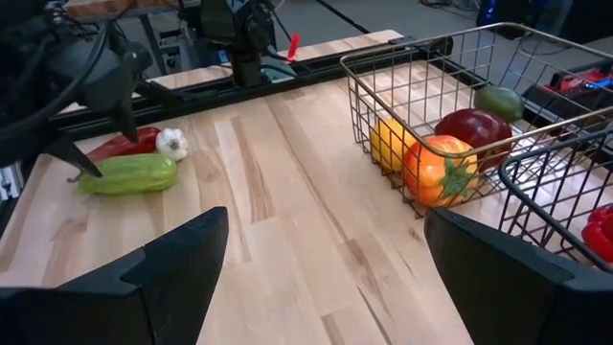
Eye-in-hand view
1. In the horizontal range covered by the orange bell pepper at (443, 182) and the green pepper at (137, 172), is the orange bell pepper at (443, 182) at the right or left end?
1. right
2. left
1. right
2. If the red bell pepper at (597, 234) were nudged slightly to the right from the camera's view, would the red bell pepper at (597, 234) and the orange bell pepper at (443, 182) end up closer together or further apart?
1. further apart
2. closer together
1. further apart
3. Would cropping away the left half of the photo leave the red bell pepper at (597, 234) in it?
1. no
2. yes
2. yes
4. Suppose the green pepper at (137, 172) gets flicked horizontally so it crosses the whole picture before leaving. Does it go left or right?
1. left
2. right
2. right
